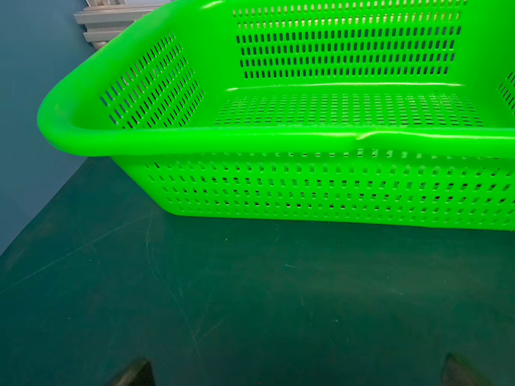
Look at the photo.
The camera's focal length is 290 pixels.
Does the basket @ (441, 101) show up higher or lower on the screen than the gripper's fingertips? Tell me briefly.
The basket @ (441, 101) is higher in the picture.
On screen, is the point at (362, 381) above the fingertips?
No.
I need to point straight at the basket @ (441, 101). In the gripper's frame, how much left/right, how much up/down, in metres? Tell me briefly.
Shift 0.150 m right and 0.030 m up.
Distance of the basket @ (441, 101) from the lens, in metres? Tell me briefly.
Roughly 0.300 m.
